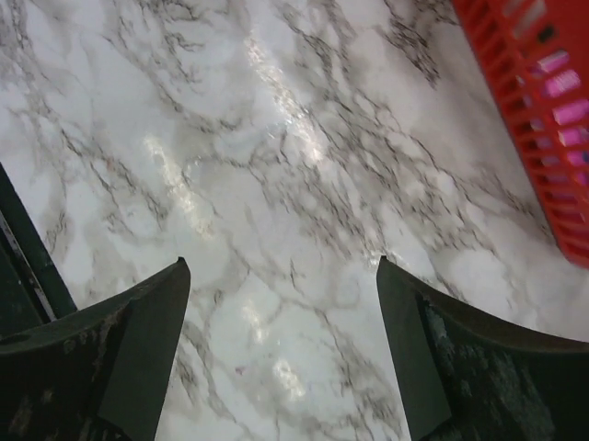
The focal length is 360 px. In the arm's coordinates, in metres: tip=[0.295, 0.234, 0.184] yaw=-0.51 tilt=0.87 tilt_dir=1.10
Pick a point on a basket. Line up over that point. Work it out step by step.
Basket: pixel (528, 43)
Spot straight below the gripper: (298, 244)
Gap right in the image ≈ 0.151 m
Gap up in the image ≈ 0.132 m
Image right, in the arm's axes = (cos(yaw), sin(yaw)) = (cos(-0.51), sin(-0.51)) = (0.873, -0.488)
Image up, in the arm's axes = (-sin(yaw), cos(yaw)) = (0.488, 0.873)
Move = gap right × image right + gap up × image up = 0.151 × (0.873, -0.488) + 0.132 × (0.488, 0.873) = (0.196, 0.042) m
New position = tip + move = (0.295, 0.234) + (0.196, 0.042) = (0.491, 0.276) m
Length of the move = √(0.196² + 0.042²) = 0.200 m
Already lined up (within 0.02 m)? 0.200 ≥ 0.02, so no
